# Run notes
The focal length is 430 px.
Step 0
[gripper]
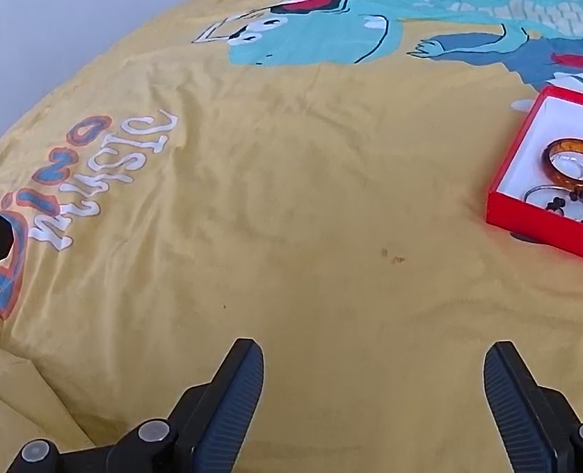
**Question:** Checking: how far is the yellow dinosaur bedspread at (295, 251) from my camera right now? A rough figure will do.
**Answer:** 14 in

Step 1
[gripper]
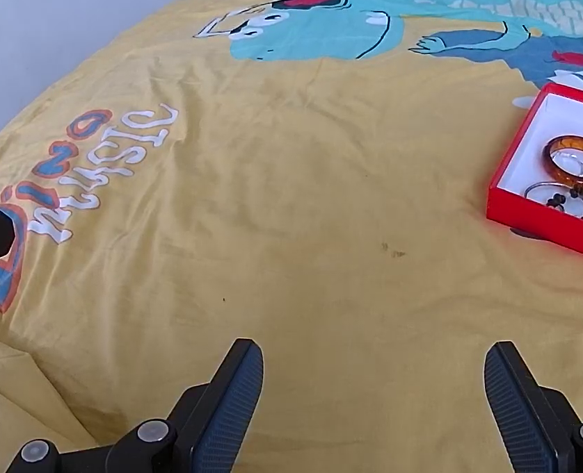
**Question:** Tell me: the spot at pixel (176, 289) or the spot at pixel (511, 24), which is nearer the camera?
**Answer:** The spot at pixel (176, 289)

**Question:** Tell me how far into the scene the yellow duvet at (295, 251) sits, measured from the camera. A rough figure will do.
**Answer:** 14 in

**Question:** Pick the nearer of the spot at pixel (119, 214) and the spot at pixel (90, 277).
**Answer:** The spot at pixel (90, 277)

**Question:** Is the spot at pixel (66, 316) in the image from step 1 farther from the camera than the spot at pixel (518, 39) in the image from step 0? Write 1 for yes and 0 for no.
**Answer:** 0

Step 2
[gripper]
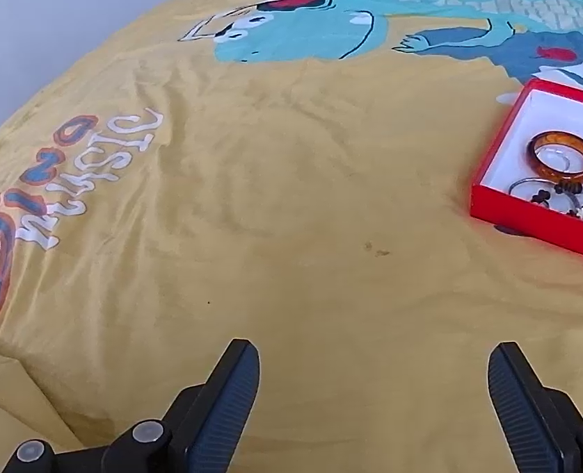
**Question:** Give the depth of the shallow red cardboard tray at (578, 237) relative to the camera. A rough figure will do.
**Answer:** 11 in

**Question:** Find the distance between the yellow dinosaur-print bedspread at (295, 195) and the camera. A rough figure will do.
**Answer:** 16 in

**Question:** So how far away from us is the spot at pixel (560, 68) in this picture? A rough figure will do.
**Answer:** 18 in

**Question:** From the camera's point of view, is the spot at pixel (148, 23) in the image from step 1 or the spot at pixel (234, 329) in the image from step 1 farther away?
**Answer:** The spot at pixel (148, 23) in the image from step 1

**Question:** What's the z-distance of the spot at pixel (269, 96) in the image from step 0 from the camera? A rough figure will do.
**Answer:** 22 in

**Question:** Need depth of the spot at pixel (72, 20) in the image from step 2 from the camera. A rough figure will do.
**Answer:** 68 in

